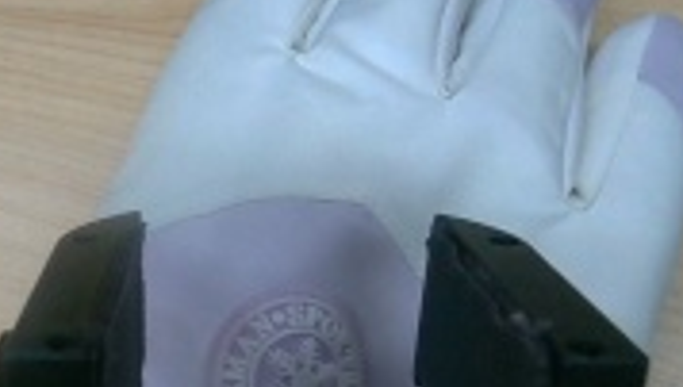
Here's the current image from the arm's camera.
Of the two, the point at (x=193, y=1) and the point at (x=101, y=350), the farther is the point at (x=193, y=1).
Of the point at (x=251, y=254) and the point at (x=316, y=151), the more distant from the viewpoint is the point at (x=316, y=151).
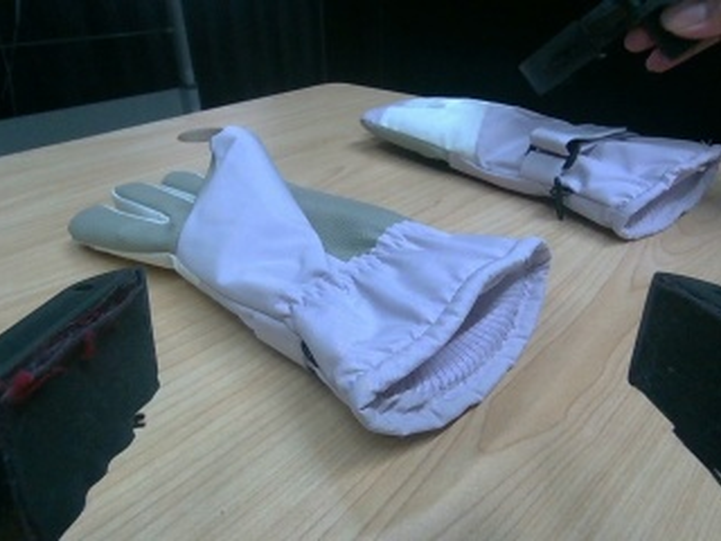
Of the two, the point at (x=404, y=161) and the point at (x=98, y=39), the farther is the point at (x=98, y=39).
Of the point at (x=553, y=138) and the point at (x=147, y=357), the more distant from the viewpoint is the point at (x=553, y=138).
